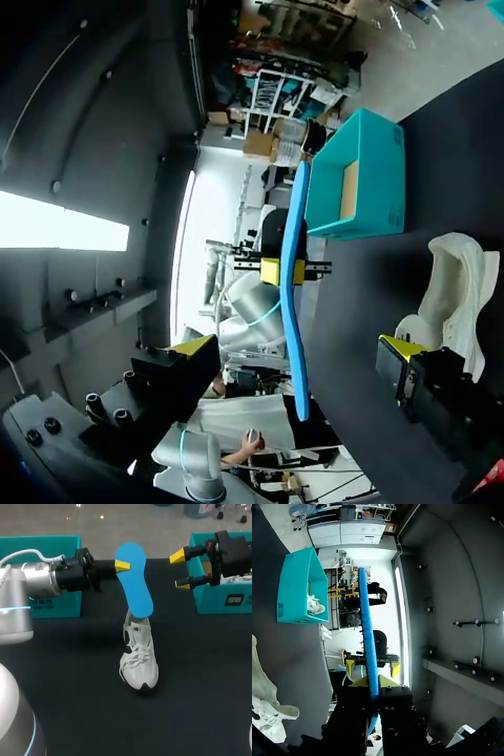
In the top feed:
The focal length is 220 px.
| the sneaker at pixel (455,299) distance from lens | 22.7 centimetres |
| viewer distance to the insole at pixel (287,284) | 17.6 centimetres |
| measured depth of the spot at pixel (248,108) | 344.1 centimetres |
